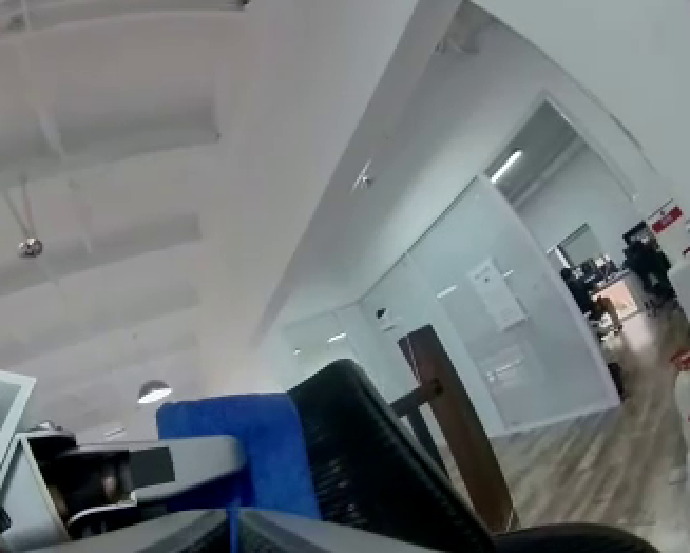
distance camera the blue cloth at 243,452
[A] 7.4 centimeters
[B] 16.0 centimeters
[B] 16.0 centimeters
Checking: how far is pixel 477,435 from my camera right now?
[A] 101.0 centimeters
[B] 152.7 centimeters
[B] 152.7 centimeters
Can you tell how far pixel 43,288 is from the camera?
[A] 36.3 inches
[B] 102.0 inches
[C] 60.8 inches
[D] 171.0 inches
[B] 102.0 inches
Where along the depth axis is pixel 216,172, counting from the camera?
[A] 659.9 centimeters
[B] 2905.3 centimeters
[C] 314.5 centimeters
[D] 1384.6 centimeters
[C] 314.5 centimeters
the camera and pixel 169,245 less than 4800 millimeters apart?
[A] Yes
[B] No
[A] Yes
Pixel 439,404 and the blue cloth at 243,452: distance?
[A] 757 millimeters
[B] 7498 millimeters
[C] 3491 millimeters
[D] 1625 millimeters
[D] 1625 millimeters
